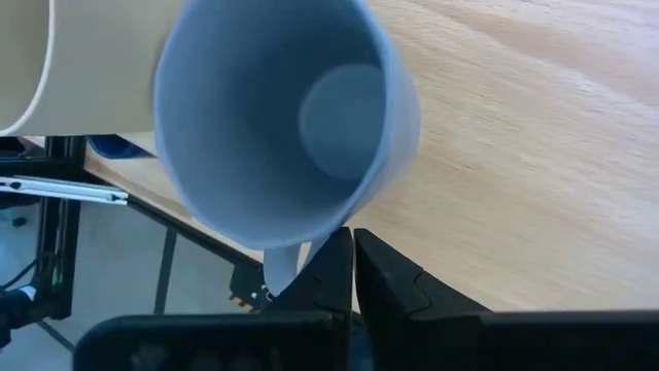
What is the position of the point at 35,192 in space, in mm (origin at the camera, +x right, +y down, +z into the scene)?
(-416, 11, 473)

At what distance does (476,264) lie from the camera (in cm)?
17.4

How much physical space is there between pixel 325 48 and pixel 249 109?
0.043m

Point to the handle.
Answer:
[280, 272]

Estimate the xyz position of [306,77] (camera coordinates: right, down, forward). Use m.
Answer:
(-0.010, -0.051, 0.162)

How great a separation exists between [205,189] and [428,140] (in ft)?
0.381

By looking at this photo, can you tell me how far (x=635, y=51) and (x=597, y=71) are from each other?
14mm

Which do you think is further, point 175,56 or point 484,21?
point 484,21

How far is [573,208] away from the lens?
154 mm

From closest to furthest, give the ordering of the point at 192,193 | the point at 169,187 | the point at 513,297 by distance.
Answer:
the point at 192,193 < the point at 513,297 < the point at 169,187

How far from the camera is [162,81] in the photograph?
11.1 cm

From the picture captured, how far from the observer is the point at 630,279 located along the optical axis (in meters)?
0.148

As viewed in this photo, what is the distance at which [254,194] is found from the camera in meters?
0.129

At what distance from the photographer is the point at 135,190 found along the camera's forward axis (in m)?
0.499

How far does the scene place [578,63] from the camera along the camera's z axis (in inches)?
5.78

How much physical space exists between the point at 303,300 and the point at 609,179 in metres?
0.156

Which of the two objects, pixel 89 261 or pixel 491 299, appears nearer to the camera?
pixel 491 299

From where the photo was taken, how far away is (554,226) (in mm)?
157
